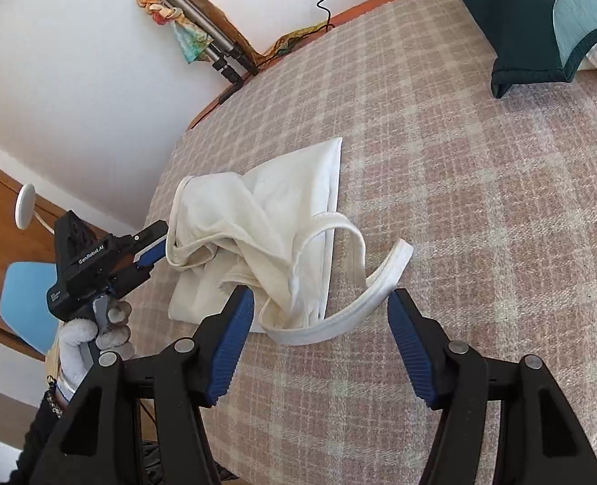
**Question:** How far is the spot at pixel (268, 352) from me, looking through this camera?
(A) 9 centimeters
(B) 19 centimeters
**Answer:** (B) 19 centimeters

**Question:** Guess how far the spot at pixel (431, 265) is from the lens.
(A) 14 centimeters
(B) 9 centimeters
**Answer:** (A) 14 centimeters

**Question:** How far is the spot at pixel (309, 388) from me, looking through this camera?
(A) 9 centimeters
(B) 16 centimeters
**Answer:** (B) 16 centimeters

